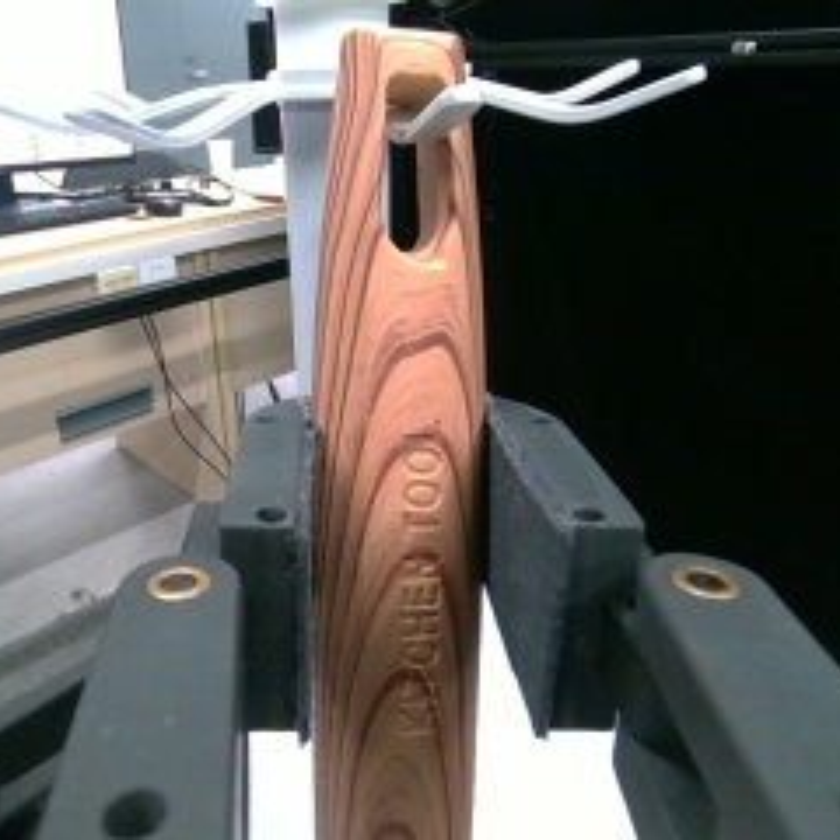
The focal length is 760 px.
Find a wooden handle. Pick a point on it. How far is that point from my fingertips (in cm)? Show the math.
Where the fingertips would meet: pixel (383, 470), depth: about 11.4 cm
Wooden handle: pixel (397, 365), depth: about 9.5 cm
Forward = object depth - fingertip depth = 9.5 - 11.4 = -1.9 cm
Right of the fingertips: about 0.0 cm
Down from the fingertips: about -1.4 cm
Distance = sqrt(forward^2 + right^2 + down^2) = sqrt((-1.9)^2 + 0.0^2 + (-1.4)^2) = 2.4 cm
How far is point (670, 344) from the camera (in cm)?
106.6
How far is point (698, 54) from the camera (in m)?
0.918
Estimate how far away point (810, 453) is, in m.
0.959
